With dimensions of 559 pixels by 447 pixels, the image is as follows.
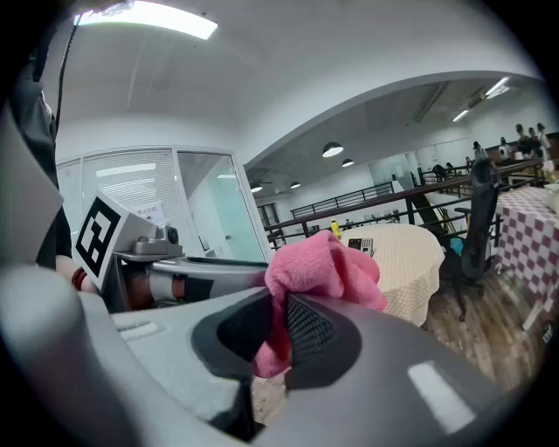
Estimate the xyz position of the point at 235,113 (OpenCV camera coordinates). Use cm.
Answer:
(-92.9, -228.5, 221.3)

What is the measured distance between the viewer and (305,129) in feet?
5.47

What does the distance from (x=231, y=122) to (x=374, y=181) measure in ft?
23.03

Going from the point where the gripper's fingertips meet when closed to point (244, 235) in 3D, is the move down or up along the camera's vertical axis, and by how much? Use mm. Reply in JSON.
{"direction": "down", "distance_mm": 170}

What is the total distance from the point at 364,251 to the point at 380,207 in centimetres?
715.8

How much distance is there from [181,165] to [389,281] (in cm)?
237.7

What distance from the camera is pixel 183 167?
1.53 meters

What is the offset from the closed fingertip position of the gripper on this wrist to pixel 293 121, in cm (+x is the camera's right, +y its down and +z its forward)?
(19.2, -149.4, 149.2)

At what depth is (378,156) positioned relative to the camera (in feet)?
16.64

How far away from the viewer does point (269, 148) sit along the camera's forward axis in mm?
1987

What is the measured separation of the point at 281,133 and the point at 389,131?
632.1 cm

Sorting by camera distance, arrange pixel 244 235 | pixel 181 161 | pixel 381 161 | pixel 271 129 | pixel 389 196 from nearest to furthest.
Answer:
pixel 389 196 → pixel 181 161 → pixel 271 129 → pixel 244 235 → pixel 381 161

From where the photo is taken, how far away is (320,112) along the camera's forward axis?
1.35 metres

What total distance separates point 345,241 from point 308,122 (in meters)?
1.59

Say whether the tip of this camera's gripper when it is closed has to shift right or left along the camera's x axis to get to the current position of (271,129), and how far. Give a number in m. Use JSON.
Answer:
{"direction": "left", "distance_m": 0.131}

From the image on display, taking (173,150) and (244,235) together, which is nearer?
(173,150)

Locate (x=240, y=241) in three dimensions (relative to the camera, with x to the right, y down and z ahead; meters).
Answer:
(-0.764, 0.352, 2.496)

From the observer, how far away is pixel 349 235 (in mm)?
1237

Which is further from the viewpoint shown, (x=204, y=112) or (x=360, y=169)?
(x=360, y=169)

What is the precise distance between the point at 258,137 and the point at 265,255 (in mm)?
2043

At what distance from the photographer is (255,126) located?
1.99m

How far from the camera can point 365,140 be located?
4.99 meters

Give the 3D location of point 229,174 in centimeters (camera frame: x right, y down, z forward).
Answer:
(-91.1, -88.6, 221.1)

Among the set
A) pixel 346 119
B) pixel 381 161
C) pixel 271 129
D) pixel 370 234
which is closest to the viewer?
pixel 370 234

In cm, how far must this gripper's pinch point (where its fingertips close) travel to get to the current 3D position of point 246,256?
256.2

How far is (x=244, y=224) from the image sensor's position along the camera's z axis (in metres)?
2.34

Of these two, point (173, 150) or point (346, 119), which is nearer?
point (173, 150)
